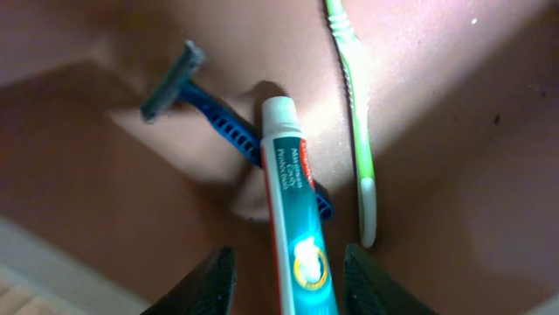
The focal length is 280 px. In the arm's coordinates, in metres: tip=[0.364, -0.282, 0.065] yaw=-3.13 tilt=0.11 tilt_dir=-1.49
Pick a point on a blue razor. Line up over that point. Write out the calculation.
Blue razor: at (175, 88)
Spot straight below the gripper: (279, 227)
Error right in the image ~ -0.049 m
Error up in the image ~ 0.049 m
Image right, in the arm's axes = (cos(yaw), sin(yaw)) = (cos(-3.13), sin(-3.13)) = (-1.000, -0.012)
Image up, in the arm's axes = (-sin(yaw), cos(yaw)) = (0.012, -1.000)
Move = error right * image right + error up * image up = -0.049 * (-1.000, -0.012) + 0.049 * (0.012, -1.000) = (0.050, -0.048) m
Goal = tip + move = (0.364, -0.282) + (0.050, -0.048) = (0.414, -0.330) m
Distance to move = sqrt(0.050**2 + (-0.048)**2) = 0.069 m
Already lined up (within 0.02 m)? 0.069 >= 0.02, so no
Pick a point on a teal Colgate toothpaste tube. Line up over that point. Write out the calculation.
Teal Colgate toothpaste tube: at (306, 289)
Spot straight below the gripper: (279, 227)
Error right in the image ~ 0.011 m
Error up in the image ~ -0.018 m
Image right, in the arm's axes = (cos(yaw), sin(yaw)) = (cos(-3.13), sin(-3.13)) = (-1.000, -0.012)
Image up, in the arm's axes = (-sin(yaw), cos(yaw)) = (0.012, -1.000)
Move = error right * image right + error up * image up = 0.011 * (-1.000, -0.012) + (-0.018) * (0.012, -1.000) = (-0.011, 0.018) m
Goal = tip + move = (0.364, -0.282) + (-0.011, 0.018) = (0.353, -0.264) m
Distance to move = sqrt((-0.011)**2 + 0.018**2) = 0.021 m
Already lined up (within 0.02 m)? 0.021 >= 0.02, so no
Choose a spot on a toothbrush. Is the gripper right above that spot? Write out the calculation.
Toothbrush: at (348, 44)
Spot straight below the gripper: (279, 227)
Error right in the image ~ 0.032 m
Error up in the image ~ 0.070 m
Image right, in the arm's axes = (cos(yaw), sin(yaw)) = (cos(-3.13), sin(-3.13)) = (-1.000, -0.012)
Image up, in the arm's axes = (-sin(yaw), cos(yaw)) = (0.012, -1.000)
Move = error right * image right + error up * image up = 0.032 * (-1.000, -0.012) + 0.070 * (0.012, -1.000) = (-0.031, -0.070) m
Goal = tip + move = (0.364, -0.282) + (-0.031, -0.070) = (0.333, -0.352) m
Distance to move = sqrt((-0.031)**2 + (-0.070)**2) = 0.077 m
Lined up (within 0.02 m)? 0.077 >= 0.02, so no
